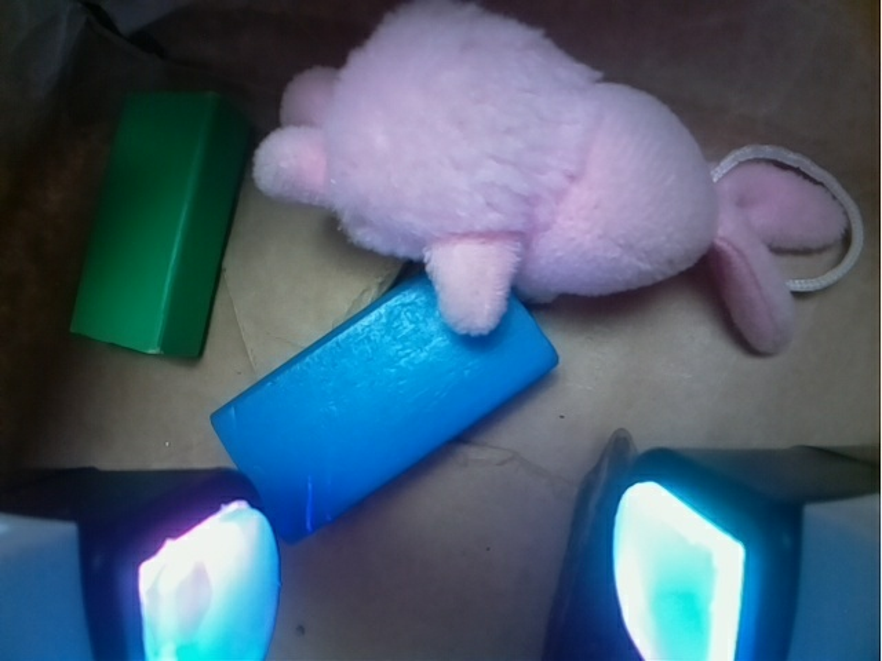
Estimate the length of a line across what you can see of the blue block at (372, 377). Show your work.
Real size ≈ 2.9 cm
Edges: (338, 326), (426, 456)
Size in pixels = sqrt((426 - 338)^2 + (456 - 326)^2) = 157 px
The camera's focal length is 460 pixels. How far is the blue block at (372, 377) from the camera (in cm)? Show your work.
Depth = focal length * real size / size in pixels = 460 * 2.9 / 157 = 8.5 cm
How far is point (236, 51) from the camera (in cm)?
11.4
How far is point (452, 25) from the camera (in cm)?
6.4
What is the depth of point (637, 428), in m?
0.090
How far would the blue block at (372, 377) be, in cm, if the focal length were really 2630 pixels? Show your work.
Depth = focal length * real size / size in pixels = 2630 * 2.9 / 157 = 48.6 cm
